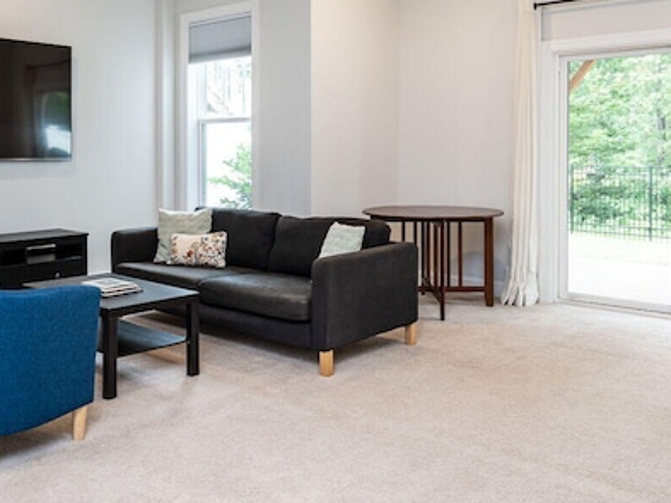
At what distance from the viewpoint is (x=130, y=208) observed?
6.62m

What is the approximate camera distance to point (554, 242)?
19.4ft

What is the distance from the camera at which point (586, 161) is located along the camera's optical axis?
582 centimetres

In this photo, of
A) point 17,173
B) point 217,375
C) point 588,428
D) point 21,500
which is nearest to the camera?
point 21,500

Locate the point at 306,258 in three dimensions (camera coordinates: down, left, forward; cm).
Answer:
(4, 20, 492)

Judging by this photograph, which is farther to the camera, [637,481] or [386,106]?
[386,106]

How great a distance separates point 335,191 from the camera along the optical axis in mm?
5967

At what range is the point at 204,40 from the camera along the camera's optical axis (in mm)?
6515

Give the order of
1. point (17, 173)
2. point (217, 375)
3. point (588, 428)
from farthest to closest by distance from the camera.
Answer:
point (17, 173)
point (217, 375)
point (588, 428)

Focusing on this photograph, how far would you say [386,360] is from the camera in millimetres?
4316

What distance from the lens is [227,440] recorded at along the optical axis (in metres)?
3.12

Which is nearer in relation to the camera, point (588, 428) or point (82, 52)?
point (588, 428)

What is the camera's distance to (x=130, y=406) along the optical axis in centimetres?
349

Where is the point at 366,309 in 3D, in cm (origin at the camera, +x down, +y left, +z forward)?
(33, -17, 419)

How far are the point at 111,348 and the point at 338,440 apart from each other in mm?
1231

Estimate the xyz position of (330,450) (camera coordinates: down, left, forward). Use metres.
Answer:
(0.81, 0.02, 3.04)

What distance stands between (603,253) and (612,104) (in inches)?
46.2

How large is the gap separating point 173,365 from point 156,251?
1476mm

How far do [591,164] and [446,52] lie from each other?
1.56 metres

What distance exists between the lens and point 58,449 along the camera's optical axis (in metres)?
2.98

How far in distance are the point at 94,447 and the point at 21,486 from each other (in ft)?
1.26

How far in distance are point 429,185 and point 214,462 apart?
4074mm

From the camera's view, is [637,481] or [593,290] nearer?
[637,481]
